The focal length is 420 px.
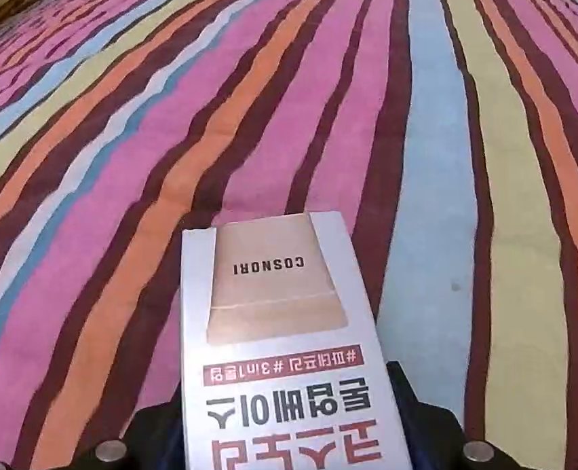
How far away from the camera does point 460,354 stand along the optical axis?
0.122 meters

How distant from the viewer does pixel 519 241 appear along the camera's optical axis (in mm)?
150

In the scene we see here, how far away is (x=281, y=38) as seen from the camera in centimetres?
27.7

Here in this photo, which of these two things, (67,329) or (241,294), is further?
(67,329)

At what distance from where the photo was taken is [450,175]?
0.575 ft

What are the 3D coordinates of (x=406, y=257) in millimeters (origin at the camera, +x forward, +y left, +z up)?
(148, -43, -8)

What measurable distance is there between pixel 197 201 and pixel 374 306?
0.278 ft

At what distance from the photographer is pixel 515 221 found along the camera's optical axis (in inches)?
6.16

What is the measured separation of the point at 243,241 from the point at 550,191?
147 millimetres

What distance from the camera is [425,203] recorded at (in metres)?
0.164

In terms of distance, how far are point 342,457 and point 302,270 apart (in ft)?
0.162

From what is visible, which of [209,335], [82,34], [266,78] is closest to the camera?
[209,335]

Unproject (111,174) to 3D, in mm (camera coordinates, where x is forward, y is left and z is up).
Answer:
(187, 85, 30)

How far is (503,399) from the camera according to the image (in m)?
0.110

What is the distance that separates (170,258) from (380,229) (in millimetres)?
80

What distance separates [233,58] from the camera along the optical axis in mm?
259

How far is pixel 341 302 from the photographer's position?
0.102 meters

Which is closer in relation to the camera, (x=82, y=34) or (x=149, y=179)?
(x=149, y=179)

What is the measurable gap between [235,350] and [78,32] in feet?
1.275

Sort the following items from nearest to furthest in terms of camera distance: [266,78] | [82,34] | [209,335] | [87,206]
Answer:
[209,335], [87,206], [266,78], [82,34]

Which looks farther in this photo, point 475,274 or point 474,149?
point 474,149

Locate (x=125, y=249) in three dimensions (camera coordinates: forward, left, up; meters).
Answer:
(0.156, 0.065, -0.005)

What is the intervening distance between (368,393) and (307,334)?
0.020 meters
